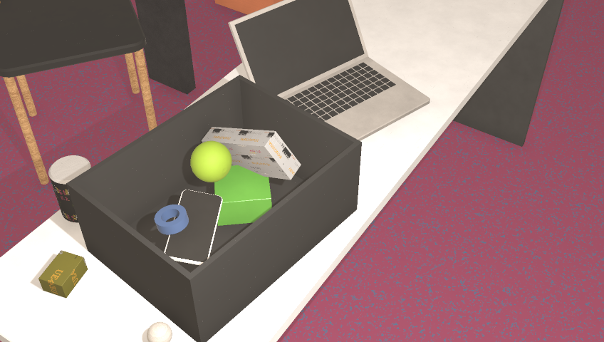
Q: Could you check if the point at <340, 127> is closer to the camera than 10 ft? Reply YES or NO.
A: YES
Q: How much depth separates the box at <256, 151> from the point at <450, 186>, in feet?
A: The difference in camera distance, the point at <450, 186> minus the box at <256, 151>, is 3.6 ft.
Q: How far off is the phone at <196, 229> from whoever took this picture, in feet?
A: The depth of the phone at <196, 229> is 4.0 ft.
Q: Need depth of the point at <94, 140> from the camera. Report lengths in feet.
A: The distance between the camera and the point at <94, 140> comes out to 8.3 ft.
